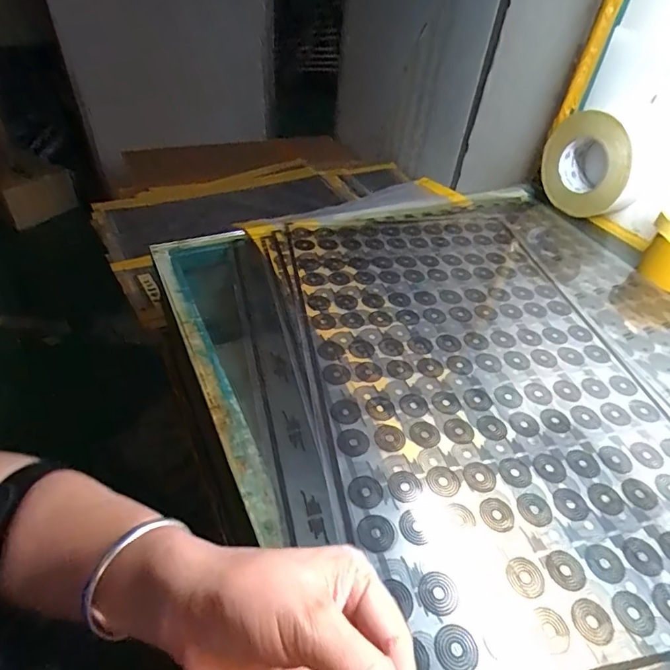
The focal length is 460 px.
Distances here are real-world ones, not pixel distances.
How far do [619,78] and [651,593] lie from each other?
2.207ft

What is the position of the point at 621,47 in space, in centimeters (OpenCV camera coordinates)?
(39.8, -40.0, 63.3)

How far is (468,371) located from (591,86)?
0.525 meters

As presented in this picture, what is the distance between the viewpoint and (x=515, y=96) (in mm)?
945

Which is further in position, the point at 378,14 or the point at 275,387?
the point at 378,14

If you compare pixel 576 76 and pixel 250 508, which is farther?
pixel 576 76

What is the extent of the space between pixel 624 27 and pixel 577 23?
0.283m

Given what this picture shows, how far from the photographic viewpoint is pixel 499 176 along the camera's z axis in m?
1.073

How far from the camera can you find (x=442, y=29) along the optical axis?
3.566 feet

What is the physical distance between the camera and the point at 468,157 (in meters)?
1.038

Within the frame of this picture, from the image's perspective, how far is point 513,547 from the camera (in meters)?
0.308

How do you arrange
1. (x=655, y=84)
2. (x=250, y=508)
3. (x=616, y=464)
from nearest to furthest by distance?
(x=250, y=508), (x=616, y=464), (x=655, y=84)

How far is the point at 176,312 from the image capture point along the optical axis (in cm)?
46.5

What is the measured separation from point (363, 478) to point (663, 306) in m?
0.436

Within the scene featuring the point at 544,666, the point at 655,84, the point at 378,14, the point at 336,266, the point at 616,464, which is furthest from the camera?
the point at 378,14

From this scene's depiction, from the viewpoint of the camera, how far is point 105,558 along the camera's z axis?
224 mm

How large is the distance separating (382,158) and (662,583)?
1402mm

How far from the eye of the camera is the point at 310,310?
477 millimetres

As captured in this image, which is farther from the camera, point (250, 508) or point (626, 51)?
point (626, 51)

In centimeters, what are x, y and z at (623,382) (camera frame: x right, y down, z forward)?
(27.5, 4.6, 43.5)

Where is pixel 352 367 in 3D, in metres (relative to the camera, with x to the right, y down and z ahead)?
(0.016, 0.030, 0.419)

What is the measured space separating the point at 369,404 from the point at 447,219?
36.4cm

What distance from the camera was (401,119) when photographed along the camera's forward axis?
4.465 ft
